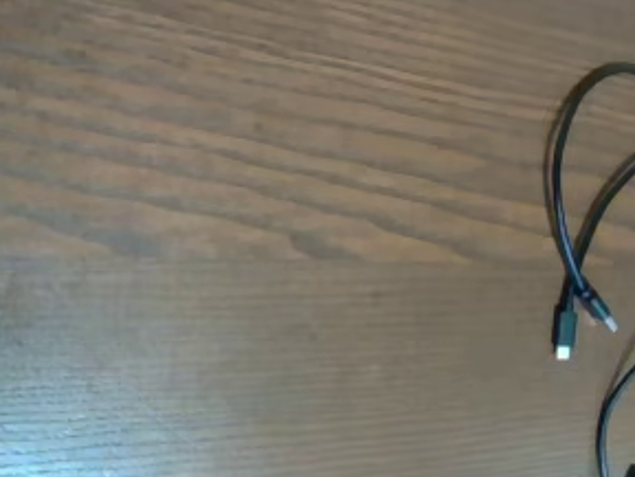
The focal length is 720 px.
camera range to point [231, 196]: 312 millimetres
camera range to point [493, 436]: 392 millimetres
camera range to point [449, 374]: 375 millimetres
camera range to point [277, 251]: 324 millimetres
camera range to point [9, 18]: 266 millimetres
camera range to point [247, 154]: 313 millimetres
